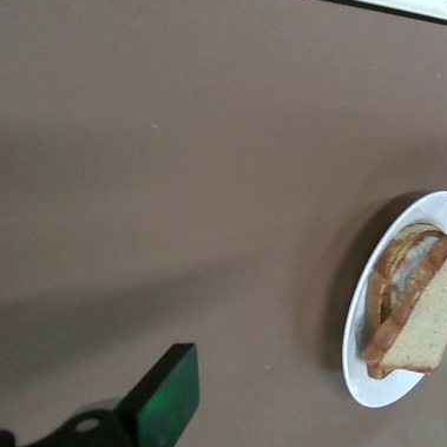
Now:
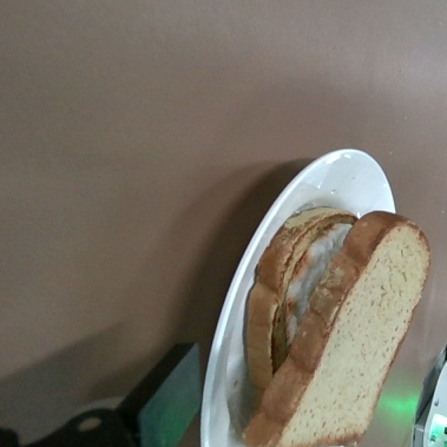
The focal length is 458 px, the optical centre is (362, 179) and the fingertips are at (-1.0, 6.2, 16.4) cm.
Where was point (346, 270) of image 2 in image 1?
[426, 271]
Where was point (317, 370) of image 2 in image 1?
[405, 326]
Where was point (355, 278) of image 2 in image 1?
[431, 277]
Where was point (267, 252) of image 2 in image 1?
[381, 254]
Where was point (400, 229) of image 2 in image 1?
out of view
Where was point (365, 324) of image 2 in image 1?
[437, 303]
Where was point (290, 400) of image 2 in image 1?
[389, 339]
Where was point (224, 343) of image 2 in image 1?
[356, 304]
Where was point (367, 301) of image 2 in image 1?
[439, 289]
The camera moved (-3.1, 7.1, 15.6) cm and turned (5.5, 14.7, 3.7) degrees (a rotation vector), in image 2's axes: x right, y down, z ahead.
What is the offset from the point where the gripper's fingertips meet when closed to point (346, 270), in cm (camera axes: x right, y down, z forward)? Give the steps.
In image 1: (426, 271)
Lens distortion: small
With the camera's turn undone = (426, 271) rotated by (-5.5, -14.7, -3.7) degrees = (315, 317)
Disparity in y = 317 - 270 = 47 px
Pixels from centre = 317 - 179 = 138 px
Depth = (focal length * move down - pixels from centre * move ahead) / disparity = (458 * 7.1 - 138 * 15.6) / 47 = (3251.8 - 2152.8) / 47 = 1099 / 47 = 23.4 cm
Right of the camera = (x - centre x) * depth / focal length = (346 - 362) * 23.4 / 458 = -0.8 cm
Down from the camera = (y - centre y) * depth / focal length = (270 - 179) * 23.4 / 458 = 4.6 cm
Offset = (right, down, depth) - fingertips = (-0.8, 4.6, 23.4) - (-1.0, 6.2, 16.4) = (0.2, -1.6, 7.0) cm
Would the fingertips close on that exact spot? no
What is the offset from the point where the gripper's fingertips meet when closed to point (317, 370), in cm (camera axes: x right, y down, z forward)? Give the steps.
In image 1: (405, 326)
Lens distortion: small, but the parallax is too slight for a reliable depth
Estimated depth ≈ 23.1 cm
Right of the camera = (x - centre x) * depth / focal length = (317 - 362) * 23.1 / 458 = -2.3 cm
Down from the camera = (y - centre y) * depth / focal length = (370 - 179) * 23.1 / 458 = 9.6 cm
Offset = (right, down, depth) - fingertips = (-2.3, 9.6, 23.1) - (-1.0, 6.2, 16.4) = (-1.3, 3.4, 6.7) cm
Would the fingertips close on that exact spot? no
